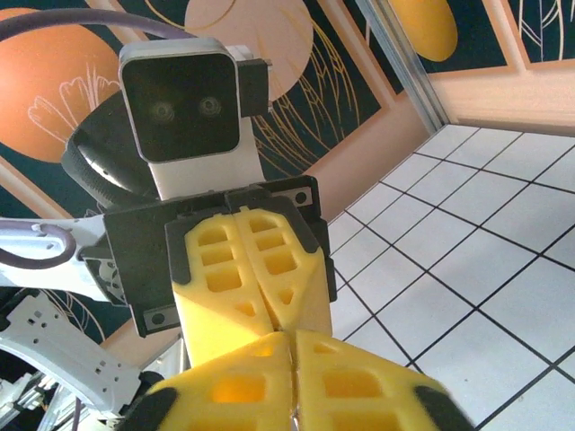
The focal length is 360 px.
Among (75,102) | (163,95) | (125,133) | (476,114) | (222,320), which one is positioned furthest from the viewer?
(476,114)

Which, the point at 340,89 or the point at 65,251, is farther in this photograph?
the point at 340,89

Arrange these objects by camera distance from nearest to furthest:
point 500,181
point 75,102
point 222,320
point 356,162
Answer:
point 222,320 → point 500,181 → point 75,102 → point 356,162

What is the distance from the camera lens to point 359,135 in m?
0.81

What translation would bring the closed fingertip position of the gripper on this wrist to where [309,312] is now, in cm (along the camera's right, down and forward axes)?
(0.5, -0.7, 1.4)

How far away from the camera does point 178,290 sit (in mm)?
109

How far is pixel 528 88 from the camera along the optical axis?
0.56 m

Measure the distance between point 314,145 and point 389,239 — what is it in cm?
28.6

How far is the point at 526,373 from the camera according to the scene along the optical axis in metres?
0.34

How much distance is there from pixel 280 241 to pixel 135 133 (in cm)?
7.6

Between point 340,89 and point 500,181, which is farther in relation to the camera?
point 340,89

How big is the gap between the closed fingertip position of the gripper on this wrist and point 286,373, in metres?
0.03

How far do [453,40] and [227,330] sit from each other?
0.71m

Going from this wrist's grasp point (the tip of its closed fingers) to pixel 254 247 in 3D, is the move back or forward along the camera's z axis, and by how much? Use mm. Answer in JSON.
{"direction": "forward", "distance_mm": 32}

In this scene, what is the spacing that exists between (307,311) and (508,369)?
35.3 cm

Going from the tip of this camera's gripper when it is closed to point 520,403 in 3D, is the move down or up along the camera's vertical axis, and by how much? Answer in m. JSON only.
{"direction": "down", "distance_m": 0.137}

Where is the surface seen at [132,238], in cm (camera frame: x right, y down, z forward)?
(-6.6, 0.8, 15.1)

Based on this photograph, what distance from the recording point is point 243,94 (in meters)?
0.15

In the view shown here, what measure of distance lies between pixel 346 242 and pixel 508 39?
42.2 cm

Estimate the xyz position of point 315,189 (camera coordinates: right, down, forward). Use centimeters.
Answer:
(1.5, -1.6, 18.6)

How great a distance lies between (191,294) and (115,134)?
144 millimetres

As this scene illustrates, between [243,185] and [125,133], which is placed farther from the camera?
[125,133]

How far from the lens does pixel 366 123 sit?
0.80m

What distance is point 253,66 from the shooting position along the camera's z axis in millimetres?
145

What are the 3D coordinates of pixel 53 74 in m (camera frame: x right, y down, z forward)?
(-0.422, -0.261, 0.634)

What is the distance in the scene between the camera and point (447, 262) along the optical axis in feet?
1.65

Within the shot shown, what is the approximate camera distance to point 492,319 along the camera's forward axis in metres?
0.40
